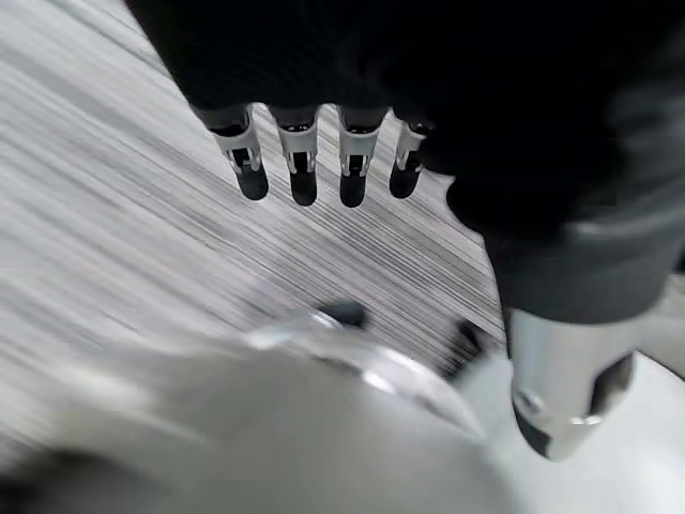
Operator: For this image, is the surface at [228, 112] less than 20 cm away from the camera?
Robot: yes
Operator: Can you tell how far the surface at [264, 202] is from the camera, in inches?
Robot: 21.8 in
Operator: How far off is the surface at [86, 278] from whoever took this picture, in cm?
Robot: 52.1 cm
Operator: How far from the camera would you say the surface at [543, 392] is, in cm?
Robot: 8.1 cm
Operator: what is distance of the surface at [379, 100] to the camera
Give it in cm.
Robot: 6.5 cm
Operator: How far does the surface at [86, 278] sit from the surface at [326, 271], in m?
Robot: 0.372 m
